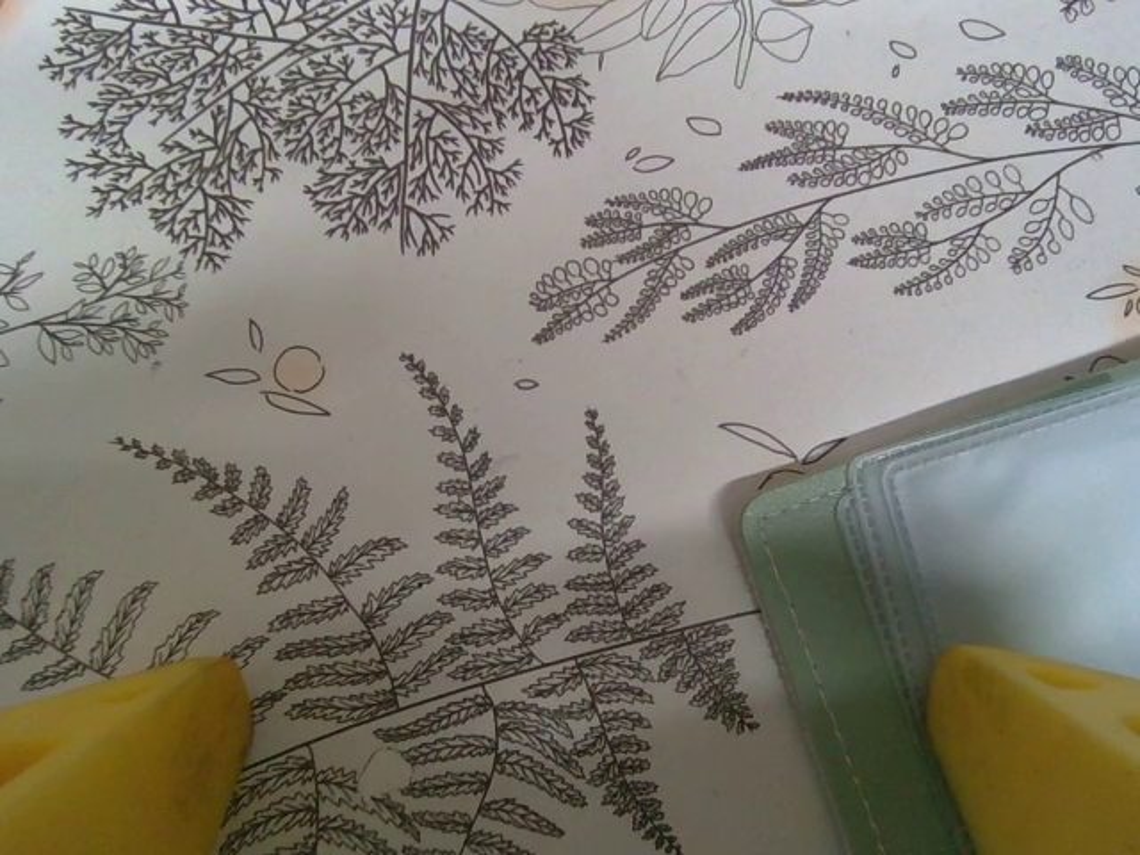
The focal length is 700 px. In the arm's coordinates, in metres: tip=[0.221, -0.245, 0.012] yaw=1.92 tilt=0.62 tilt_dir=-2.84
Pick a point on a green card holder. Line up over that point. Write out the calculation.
Green card holder: at (825, 604)
Spot straight below the gripper: (588, 679)
Error right in the image: about 0.033 m
Error up in the image: about 0.010 m
Image right, in the arm's axes = (cos(yaw), sin(yaw)) = (cos(1.92), sin(1.92)) = (-0.342, 0.940)
Image up, in the arm's axes = (-sin(yaw), cos(yaw)) = (-0.940, -0.342)
Move = error right * image right + error up * image up = 0.033 * (-0.342, 0.940) + 0.010 * (-0.940, -0.342) = (-0.021, 0.028) m
New position = tip + move = (0.221, -0.245) + (-0.021, 0.028) = (0.200, -0.217) m
Length of the move = sqrt((-0.021)^2 + 0.028^2) = 0.035 m
Lined up already (within 0.02 m)? 0.035 >= 0.02, so no
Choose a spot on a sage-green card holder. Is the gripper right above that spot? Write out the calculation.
Sage-green card holder: at (987, 529)
Spot straight below the gripper: (588, 679)
Error right in the image: about 0.057 m
Error up in the image: about 0.020 m
Image right, in the arm's axes = (cos(yaw), sin(yaw)) = (cos(1.92), sin(1.92)) = (-0.342, 0.940)
Image up, in the arm's axes = (-sin(yaw), cos(yaw)) = (-0.940, -0.342)
Move = error right * image right + error up * image up = 0.057 * (-0.342, 0.940) + 0.020 * (-0.940, -0.342) = (-0.038, 0.047) m
New position = tip + move = (0.221, -0.245) + (-0.038, 0.047) = (0.183, -0.198) m
Length of the move = sqrt((-0.038)^2 + 0.047^2) = 0.060 m
Lined up (within 0.02 m)? 0.060 >= 0.02, so no
